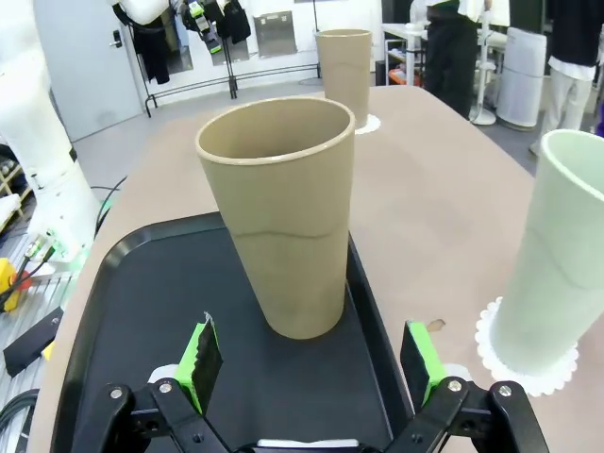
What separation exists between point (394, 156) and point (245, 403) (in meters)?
0.369

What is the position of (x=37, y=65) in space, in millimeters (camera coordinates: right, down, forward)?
(-449, -284, 390)

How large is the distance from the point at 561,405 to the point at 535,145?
2.534 metres

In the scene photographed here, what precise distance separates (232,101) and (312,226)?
353.7 cm

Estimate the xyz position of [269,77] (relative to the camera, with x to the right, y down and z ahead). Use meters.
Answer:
(-0.417, -1.763, 3.528)

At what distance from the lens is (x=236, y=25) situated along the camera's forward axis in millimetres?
2924

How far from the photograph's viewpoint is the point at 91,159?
2747mm

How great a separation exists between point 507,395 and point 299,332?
179 mm

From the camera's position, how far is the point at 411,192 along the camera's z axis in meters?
0.385

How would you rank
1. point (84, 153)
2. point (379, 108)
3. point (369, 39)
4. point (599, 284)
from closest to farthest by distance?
point (599, 284)
point (369, 39)
point (379, 108)
point (84, 153)

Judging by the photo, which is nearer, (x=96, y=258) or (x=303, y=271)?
(x=303, y=271)

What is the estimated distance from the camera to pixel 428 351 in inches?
4.20

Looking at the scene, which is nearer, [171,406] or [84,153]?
[171,406]

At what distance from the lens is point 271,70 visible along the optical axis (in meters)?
3.482

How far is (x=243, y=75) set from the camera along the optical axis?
136.19 inches

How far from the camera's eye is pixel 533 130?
2.343m

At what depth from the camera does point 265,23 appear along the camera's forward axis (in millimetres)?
3113

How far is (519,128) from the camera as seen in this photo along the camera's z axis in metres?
2.373

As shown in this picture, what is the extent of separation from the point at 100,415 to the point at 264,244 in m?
0.122

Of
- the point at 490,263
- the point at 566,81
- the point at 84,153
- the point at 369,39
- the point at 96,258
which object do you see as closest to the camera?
the point at 490,263

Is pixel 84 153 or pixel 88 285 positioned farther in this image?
pixel 84 153

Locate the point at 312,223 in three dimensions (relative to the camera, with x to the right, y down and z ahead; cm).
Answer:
(0.3, -0.7, 17.3)

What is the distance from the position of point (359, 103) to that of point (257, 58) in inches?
134.00
